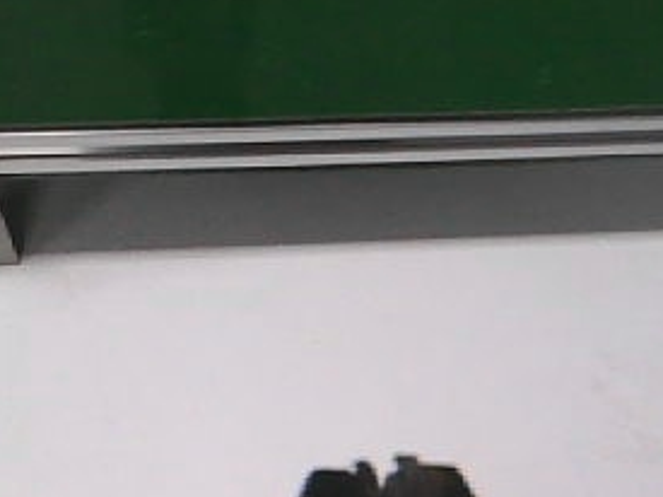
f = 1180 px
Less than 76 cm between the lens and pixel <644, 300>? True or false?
true
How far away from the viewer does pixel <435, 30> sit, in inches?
13.5 in
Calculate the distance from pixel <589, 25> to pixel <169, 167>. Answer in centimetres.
12.9 cm
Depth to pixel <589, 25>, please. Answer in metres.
0.347 m
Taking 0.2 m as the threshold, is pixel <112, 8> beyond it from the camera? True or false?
true
